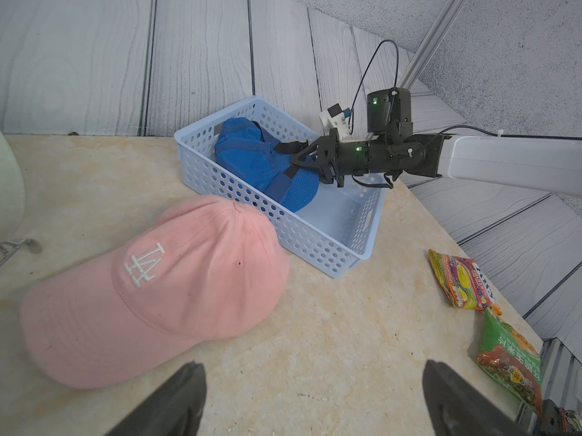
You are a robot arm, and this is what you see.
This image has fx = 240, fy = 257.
distance from camera to the pink baseball cap at (x=161, y=287) (millimeters): 234
estimated depth of the blue baseball cap at (x=255, y=159) (millimeters): 438
z offset the spot at (x=34, y=276) from the spot at (x=161, y=305) (millimeters): 36
the pink baseball cap at (x=161, y=287) → the blue baseball cap at (x=255, y=159) length (millimeters): 264
the spot at (x=557, y=338) ↔ the spot at (x=161, y=305) distance (millimeters): 829
the spot at (x=34, y=276) / the spot at (x=150, y=342) distance (millimeters): 134
est. distance the spot at (x=104, y=294) to the spot at (x=491, y=393) (millimeters): 586
camera range gap the spot at (x=557, y=338) over the spot at (x=150, y=342) (millimeters): 258
